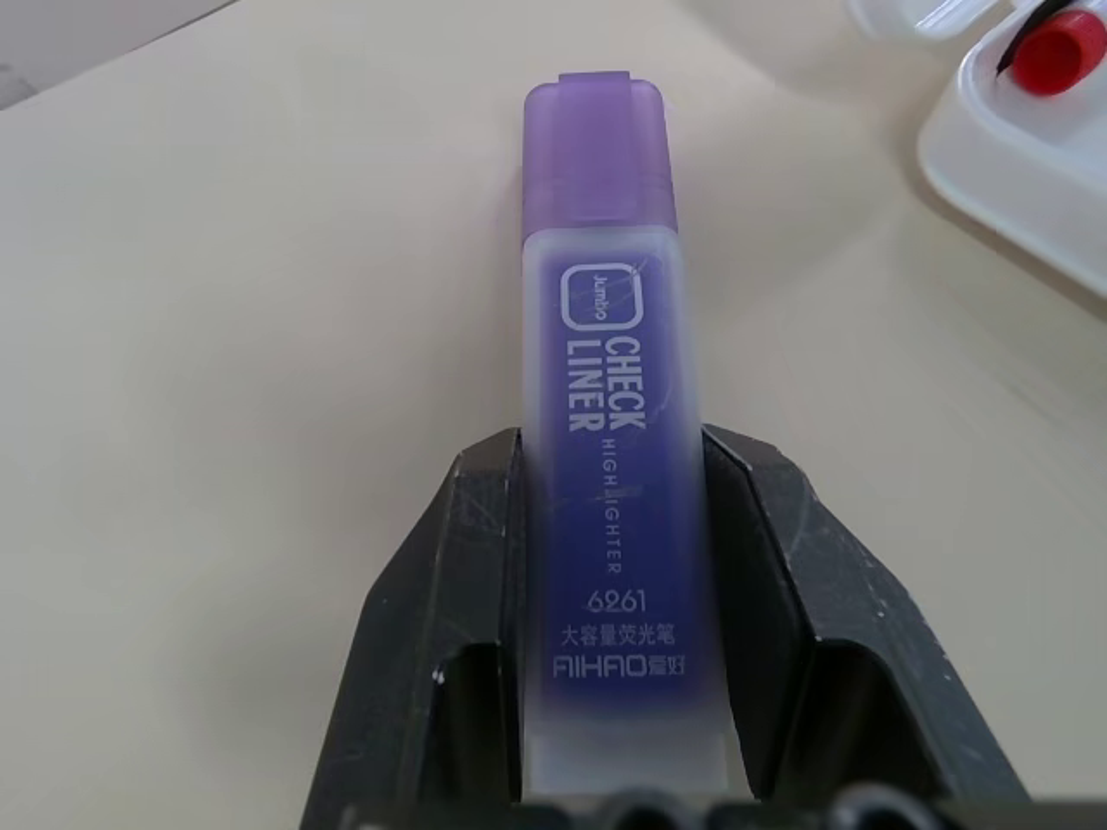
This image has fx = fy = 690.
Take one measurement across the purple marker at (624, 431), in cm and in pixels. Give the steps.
Actual size ≈ 2.2 cm
Edges: (524, 433), (699, 431)
Apparent size = sqrt((699 - 524)^2 + (433 - 431)^2) = 175 px
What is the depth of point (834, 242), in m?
0.12
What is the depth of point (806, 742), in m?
0.06
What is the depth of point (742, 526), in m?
0.07
